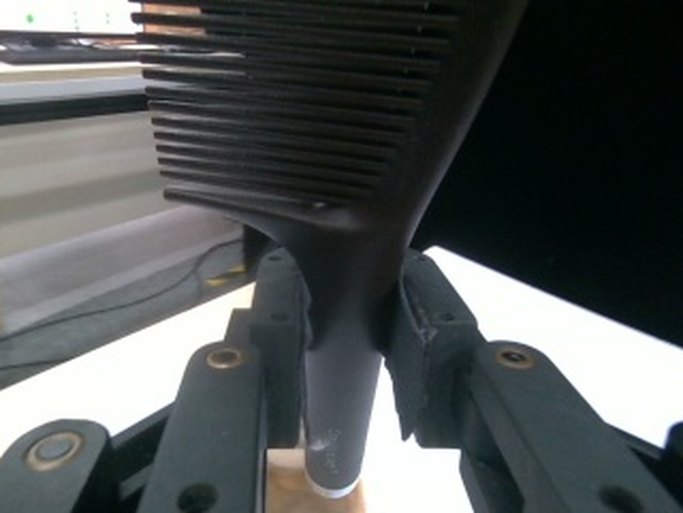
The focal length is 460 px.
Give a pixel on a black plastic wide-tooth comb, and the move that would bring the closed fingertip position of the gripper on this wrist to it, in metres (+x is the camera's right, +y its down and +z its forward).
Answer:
(316, 129), offset (-0.004, -0.027, -0.040)

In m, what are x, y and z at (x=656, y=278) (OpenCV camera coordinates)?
(0.378, 0.027, 0.594)

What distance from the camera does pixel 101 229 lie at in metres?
1.40

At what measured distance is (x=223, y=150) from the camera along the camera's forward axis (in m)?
0.08

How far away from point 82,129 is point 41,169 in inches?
6.19

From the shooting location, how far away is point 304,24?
0.07 meters

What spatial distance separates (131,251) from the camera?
1668 millimetres

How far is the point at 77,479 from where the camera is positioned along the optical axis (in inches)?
1.93

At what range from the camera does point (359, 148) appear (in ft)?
0.24

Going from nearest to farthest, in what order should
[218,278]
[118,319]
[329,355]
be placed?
[329,355] → [118,319] → [218,278]

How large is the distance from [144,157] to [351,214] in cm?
149.8

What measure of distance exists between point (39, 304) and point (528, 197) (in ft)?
4.88

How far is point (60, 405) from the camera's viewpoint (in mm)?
335

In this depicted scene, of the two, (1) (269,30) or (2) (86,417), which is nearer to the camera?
(1) (269,30)

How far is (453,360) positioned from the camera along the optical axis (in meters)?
0.08

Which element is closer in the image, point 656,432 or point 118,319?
point 656,432

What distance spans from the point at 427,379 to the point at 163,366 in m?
0.36

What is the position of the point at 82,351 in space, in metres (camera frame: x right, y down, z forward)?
(-0.801, 0.294, 1.352)
